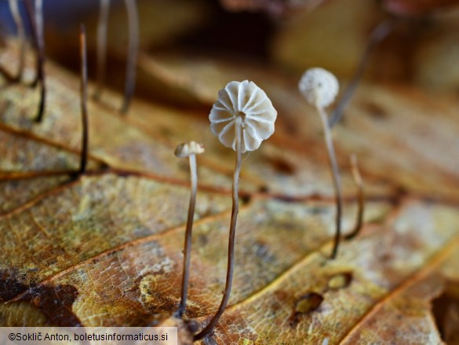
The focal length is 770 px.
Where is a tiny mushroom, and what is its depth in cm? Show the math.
Pixel: (242, 137)
Endpoints: (206, 335), (246, 80)
Size in the image = sqrt((246 - 206)**2 + (335 - 80)**2) = 258 px
Physical size ~ 3.1 cm
Depth = focal length * physical size / size in the image = 770 * 3.1 / 258 = 9.3 cm
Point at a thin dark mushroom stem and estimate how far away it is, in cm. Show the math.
Pixel: (231, 236)
Endpoints: (206, 335), (239, 116)
Size in the image = sqrt((239 - 206)**2 + (335 - 116)**2) = 221 px
Physical size ~ 2.6 cm
Depth = focal length * physical size / size in the image = 770 * 2.6 / 221 = 9.1 cm
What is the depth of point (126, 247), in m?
0.10
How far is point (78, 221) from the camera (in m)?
0.10
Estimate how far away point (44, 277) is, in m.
0.09
